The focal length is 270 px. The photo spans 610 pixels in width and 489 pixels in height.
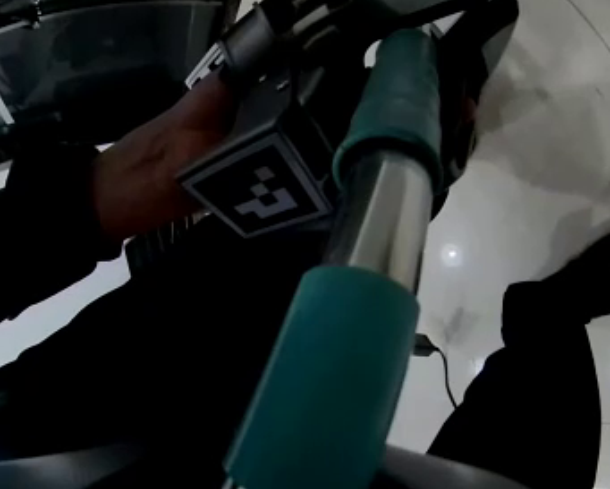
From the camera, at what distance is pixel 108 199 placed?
139mm

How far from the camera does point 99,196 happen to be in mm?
140

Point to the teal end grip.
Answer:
(324, 393)

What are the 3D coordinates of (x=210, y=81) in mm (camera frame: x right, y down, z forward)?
(-48, -91, 135)

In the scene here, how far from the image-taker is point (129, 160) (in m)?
0.14

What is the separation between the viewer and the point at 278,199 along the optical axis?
0.13 metres

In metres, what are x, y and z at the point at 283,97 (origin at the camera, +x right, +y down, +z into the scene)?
(-0.007, -0.061, 0.109)

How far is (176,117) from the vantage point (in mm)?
136

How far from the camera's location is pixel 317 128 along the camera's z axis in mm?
118

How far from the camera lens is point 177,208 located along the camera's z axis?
0.486 feet

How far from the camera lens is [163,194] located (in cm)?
13.9
